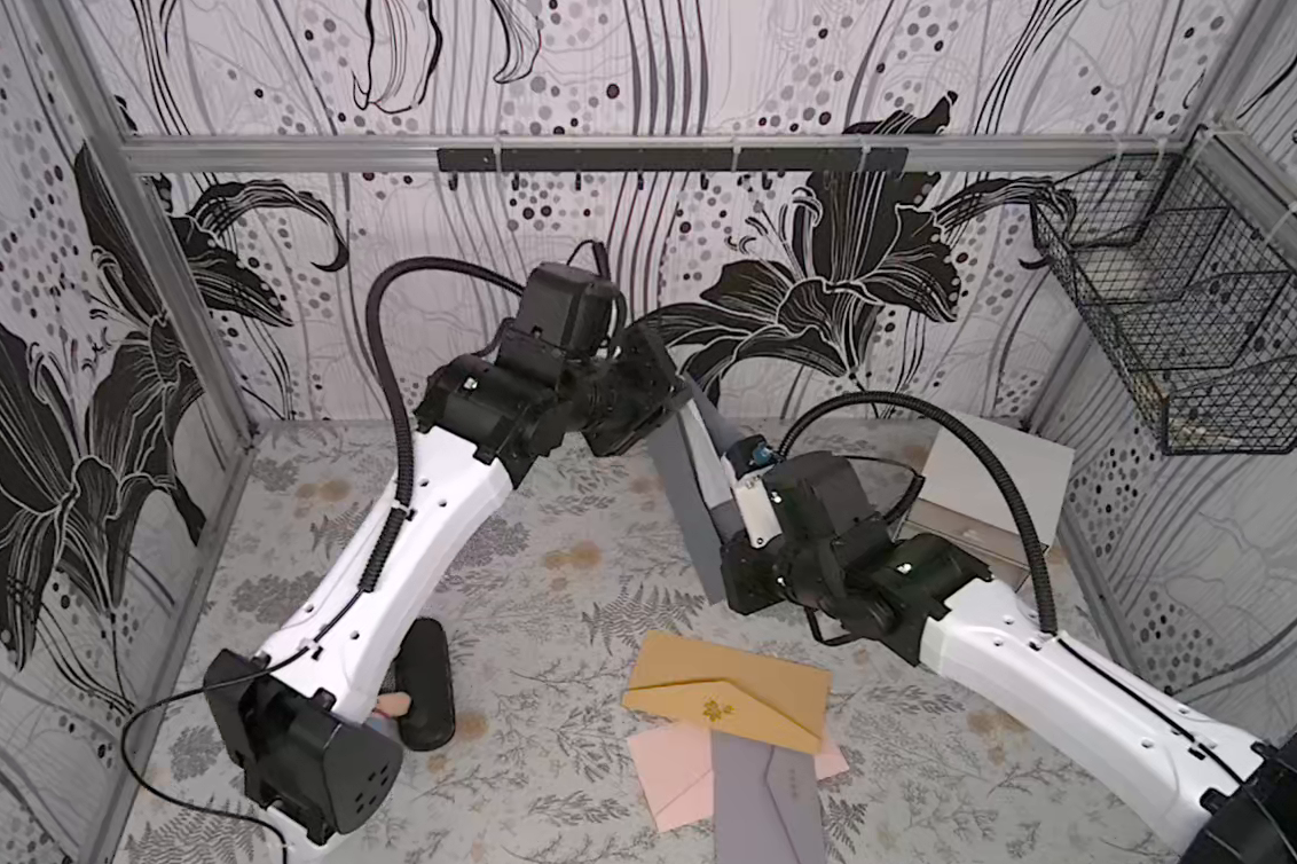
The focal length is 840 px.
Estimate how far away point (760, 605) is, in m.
0.73
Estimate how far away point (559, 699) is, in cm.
95.7
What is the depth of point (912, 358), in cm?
119.4
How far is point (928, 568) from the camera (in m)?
0.57
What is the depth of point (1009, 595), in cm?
54.8
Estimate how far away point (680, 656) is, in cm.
100.0
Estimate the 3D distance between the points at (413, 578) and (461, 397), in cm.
12.2
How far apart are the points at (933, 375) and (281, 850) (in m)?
1.04
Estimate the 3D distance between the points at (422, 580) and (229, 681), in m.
0.12
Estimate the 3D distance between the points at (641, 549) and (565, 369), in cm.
55.0
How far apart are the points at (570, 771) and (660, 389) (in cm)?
46.5
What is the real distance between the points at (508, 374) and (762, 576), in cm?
30.1
